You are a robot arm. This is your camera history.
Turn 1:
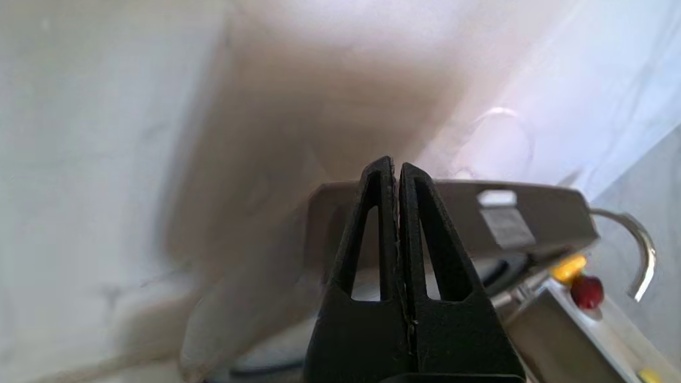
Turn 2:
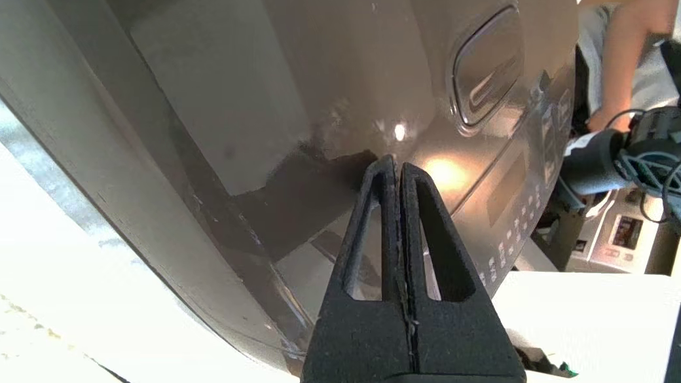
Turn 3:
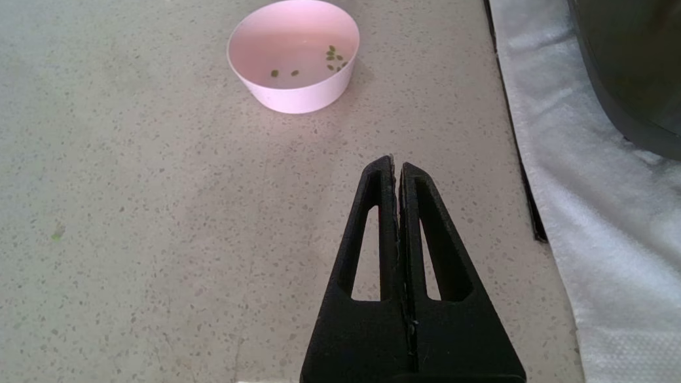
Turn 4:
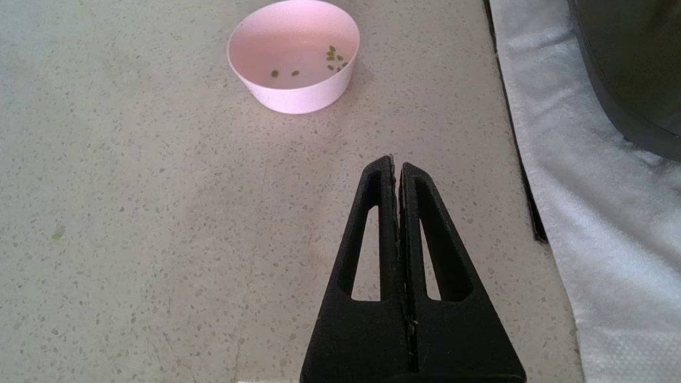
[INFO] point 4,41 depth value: 451 millimeters
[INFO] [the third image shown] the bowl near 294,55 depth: 416 millimeters
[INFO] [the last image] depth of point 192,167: 357 millimeters
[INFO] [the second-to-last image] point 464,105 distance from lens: 384 millimeters
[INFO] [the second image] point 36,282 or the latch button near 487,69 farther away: point 36,282
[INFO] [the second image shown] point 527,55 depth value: 223 millimeters
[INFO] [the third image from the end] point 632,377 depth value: 272 millimeters
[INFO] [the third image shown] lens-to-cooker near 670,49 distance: 245 millimeters
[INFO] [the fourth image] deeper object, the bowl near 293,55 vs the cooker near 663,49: the bowl
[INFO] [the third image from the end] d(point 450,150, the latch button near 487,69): 46 millimeters
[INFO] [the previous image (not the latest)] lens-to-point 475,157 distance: 353 millimeters
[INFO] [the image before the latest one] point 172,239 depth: 324 millimeters
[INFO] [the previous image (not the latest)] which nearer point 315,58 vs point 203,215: point 203,215
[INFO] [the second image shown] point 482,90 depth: 196 millimeters
